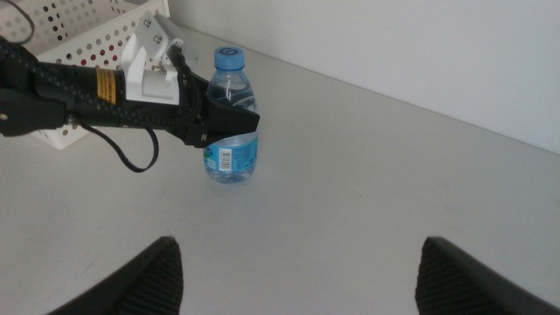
Side offset from my fingertips to the blue cap at <229, 58>? (in mm)
=> 57 mm to the left
Estimate the vertical offset, in the gripper's frame, from the end-effector axis to the blue cap at <229, 58>. (in mm)
=> 30 mm up
Does the TCP fall short of the blue cap at <229, 58> after 700 mm along its heading? (yes/no)
=> no
